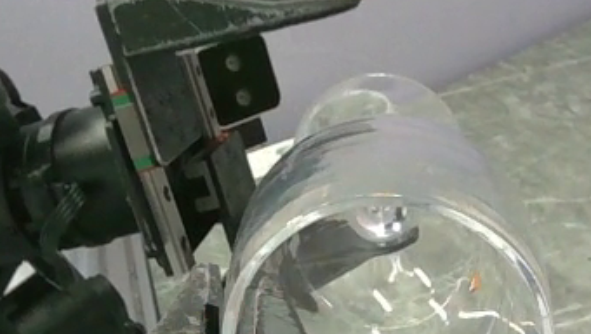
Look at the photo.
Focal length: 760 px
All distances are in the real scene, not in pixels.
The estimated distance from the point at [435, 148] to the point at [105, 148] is 15.8 centimeters.
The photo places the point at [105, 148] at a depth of 28.8 centimeters.
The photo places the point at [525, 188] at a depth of 64.9 centimeters.
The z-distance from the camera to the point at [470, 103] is 79.4 centimeters.
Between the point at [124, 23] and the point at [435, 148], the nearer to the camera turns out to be the point at [435, 148].
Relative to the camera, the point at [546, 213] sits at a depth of 61.5 centimeters.
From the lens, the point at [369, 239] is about 16.0 centimeters away.
